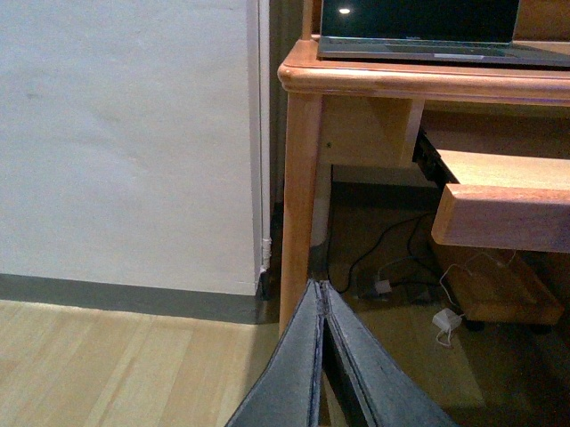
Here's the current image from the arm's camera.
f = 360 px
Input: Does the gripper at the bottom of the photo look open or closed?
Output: It looks closed
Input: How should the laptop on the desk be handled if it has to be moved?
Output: Hold it firmly by its base, keep it level and avoid pulling on the screen.
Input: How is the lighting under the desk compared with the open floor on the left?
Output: The area under the desk is in shadow and darker than the floor on the left.
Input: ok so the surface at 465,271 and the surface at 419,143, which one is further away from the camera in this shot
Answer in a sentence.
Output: The surface at 465,271 is the farther one.
